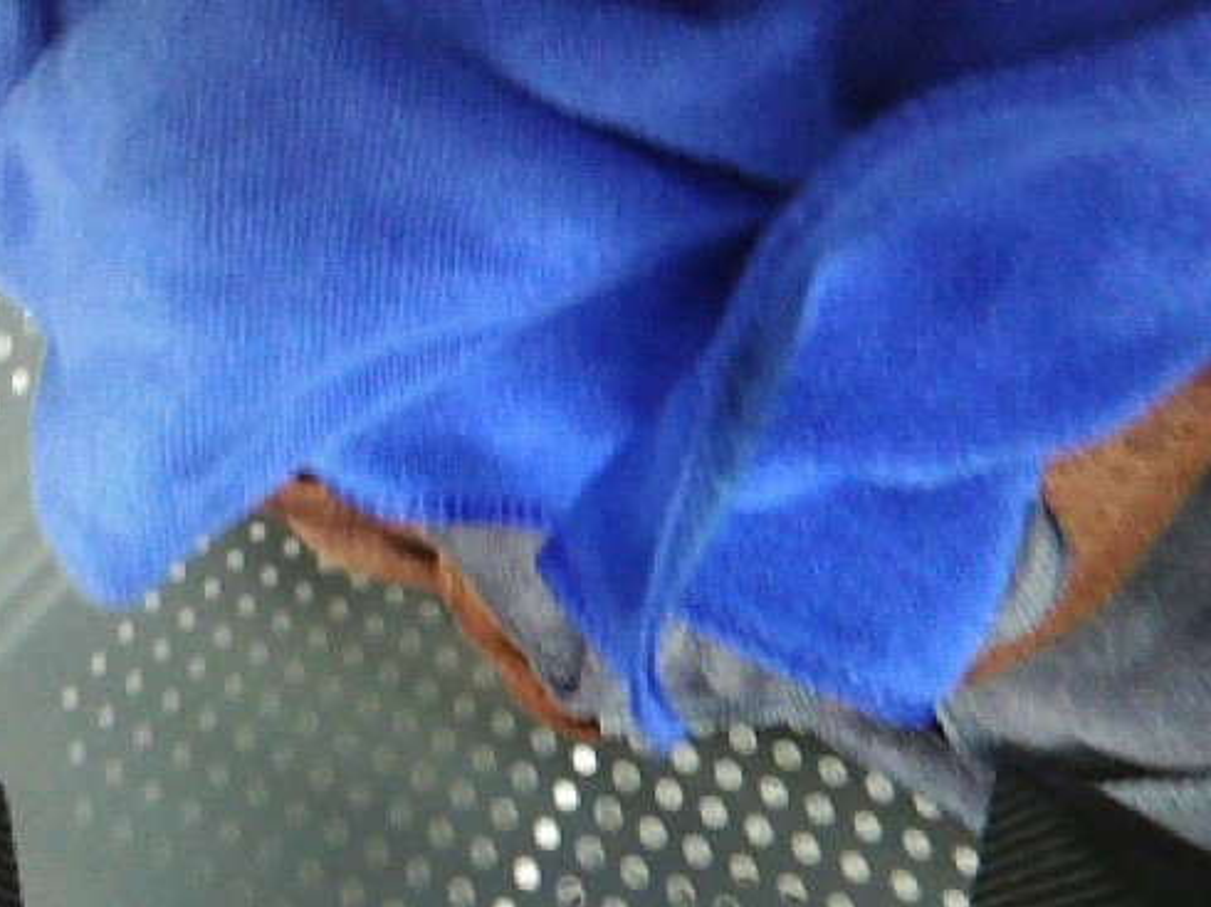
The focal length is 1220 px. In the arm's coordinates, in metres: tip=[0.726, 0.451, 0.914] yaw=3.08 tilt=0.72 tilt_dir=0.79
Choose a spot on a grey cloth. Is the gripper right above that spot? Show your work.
Grey cloth: at (1172, 693)
Going straight down, the gripper lands at: (638, 632)
Error right in the picture: about 0.068 m
Error up in the picture: about -0.054 m
Picture right, in the arm's axes = (cos(yaw), sin(yaw)) = (cos(3.08), sin(3.08)) = (-0.998, 0.062)
Picture up, in the arm's axes = (-sin(yaw), cos(yaw)) = (-0.062, -0.998)
Move = error right * picture right + error up * picture up = 0.068 * (-0.998, 0.062) + (-0.054) * (-0.062, -0.998) = (-0.065, 0.058) m
New position = tip + move = (0.726, 0.451) + (-0.065, 0.058) = (0.661, 0.509) m
Distance to move = sqrt((-0.065)^2 + 0.058^2) = 0.087 m
Lined up (within 0.02 m)? 0.087 >= 0.02, so no
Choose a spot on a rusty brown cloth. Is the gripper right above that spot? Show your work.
Rusty brown cloth: at (1172, 473)
Going straight down, the gripper lands at: (638, 632)
Error right in the picture: about 0.051 m
Error up in the picture: about -0.018 m, after correcting for the viewing angle (in raw pixels, the point is above the landing spot)
Picture right, in the arm's axes = (cos(yaw), sin(yaw)) = (cos(3.08), sin(3.08)) = (-0.998, 0.062)
Picture up, in the arm's axes = (-sin(yaw), cos(yaw)) = (-0.062, -0.998)
Move = error right * picture right + error up * picture up = 0.051 * (-0.998, 0.062) + (-0.018) * (-0.062, -0.998) = (-0.050, 0.021) m
New position = tip + move = (0.726, 0.451) + (-0.050, 0.021) = (0.676, 0.472) m
Distance to move = sqrt((-0.050)^2 + 0.021^2) = 0.054 m
Lined up (within 0.02 m)? 0.054 >= 0.02, so no
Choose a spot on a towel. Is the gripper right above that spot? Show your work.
Towel: at (527, 297)
Going straight down, the gripper lands at: (638, 632)
Error right in the picture: about -0.033 m
Error up in the picture: about 0.012 m
Picture right, in the arm's axes = (cos(yaw), sin(yaw)) = (cos(3.08), sin(3.08)) = (-0.998, 0.062)
Picture up, in the arm's axes = (-sin(yaw), cos(yaw)) = (-0.062, -0.998)
Move = error right * picture right + error up * picture up = -0.033 * (-0.998, 0.062) + 0.012 * (-0.062, -0.998) = (0.032, -0.014) m
New position = tip + move = (0.726, 0.451) + (0.032, -0.014) = (0.758, 0.437) m
Distance to move = sqrt(0.032^2 + (-0.014)^2) = 0.035 m
Lined up (within 0.02 m)? 0.035 >= 0.02, so no
